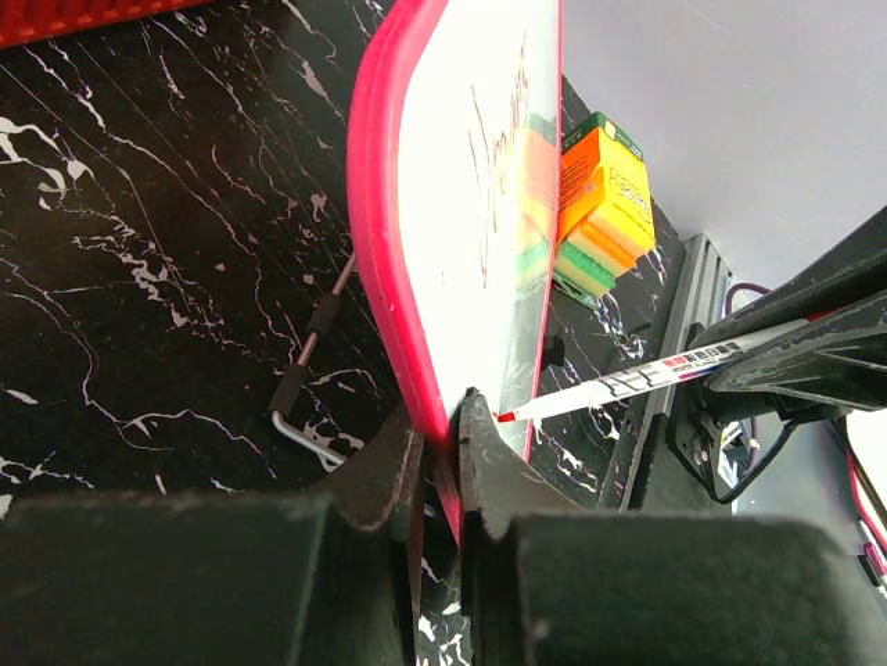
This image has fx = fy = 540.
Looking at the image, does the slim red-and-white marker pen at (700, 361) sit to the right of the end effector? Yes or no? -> yes
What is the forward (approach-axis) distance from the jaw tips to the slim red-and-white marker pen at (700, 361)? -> 1.8 inches
